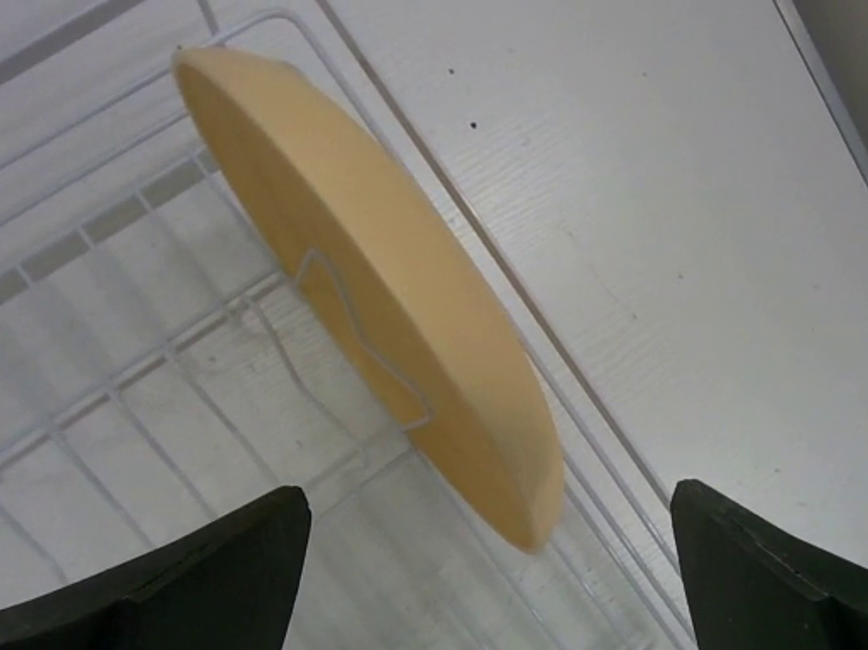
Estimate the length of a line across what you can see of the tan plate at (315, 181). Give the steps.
True size ≈ 15.0 cm
Opposite edges: (225, 50), (558, 517)
Size in pixels = √((558 − 225)² + (517 − 50)²) = 574 px
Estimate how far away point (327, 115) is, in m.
0.16
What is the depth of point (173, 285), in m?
0.33
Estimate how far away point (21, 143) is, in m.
0.31
